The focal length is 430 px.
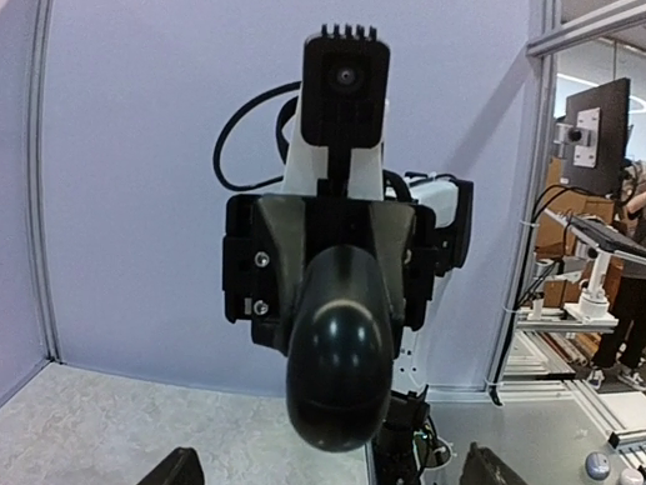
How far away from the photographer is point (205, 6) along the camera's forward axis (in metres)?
0.699

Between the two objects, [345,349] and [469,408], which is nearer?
[345,349]

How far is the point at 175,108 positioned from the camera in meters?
0.748

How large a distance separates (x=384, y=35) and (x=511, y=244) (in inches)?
18.51

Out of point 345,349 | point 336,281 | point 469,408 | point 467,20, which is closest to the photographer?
point 345,349

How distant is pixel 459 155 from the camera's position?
757mm

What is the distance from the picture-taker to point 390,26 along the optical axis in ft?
2.299

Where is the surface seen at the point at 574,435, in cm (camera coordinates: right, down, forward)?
(50.4, 38.5, 69.0)

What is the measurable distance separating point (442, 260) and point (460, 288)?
0.299 meters

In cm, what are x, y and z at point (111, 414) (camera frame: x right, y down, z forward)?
(-39.6, 31.8, 68.3)

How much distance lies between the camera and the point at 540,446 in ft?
2.188

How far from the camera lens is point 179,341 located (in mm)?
852

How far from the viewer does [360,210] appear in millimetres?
185

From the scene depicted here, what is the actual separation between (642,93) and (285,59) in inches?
176.43

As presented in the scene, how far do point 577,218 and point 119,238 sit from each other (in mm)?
1029

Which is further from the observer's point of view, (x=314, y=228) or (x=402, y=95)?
(x=402, y=95)

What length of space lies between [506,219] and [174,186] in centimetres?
64.9

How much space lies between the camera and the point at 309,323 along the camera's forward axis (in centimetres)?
9.4

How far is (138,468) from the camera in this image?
1.846ft

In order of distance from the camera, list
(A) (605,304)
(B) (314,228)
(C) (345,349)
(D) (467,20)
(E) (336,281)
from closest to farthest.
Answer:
(C) (345,349)
(E) (336,281)
(B) (314,228)
(D) (467,20)
(A) (605,304)

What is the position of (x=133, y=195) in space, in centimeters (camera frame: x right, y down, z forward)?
(-37.8, -9.5, 78.8)

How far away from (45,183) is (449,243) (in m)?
0.817
